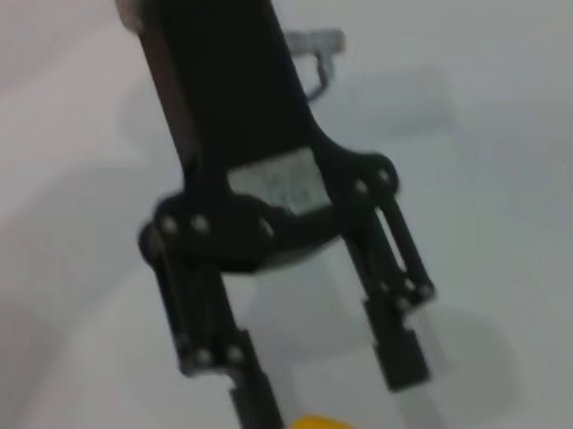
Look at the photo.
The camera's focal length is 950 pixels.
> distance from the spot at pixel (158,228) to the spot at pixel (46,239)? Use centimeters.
16.0 cm
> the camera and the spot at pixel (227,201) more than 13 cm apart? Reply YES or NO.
YES
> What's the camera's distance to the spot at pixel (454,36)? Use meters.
0.552 m
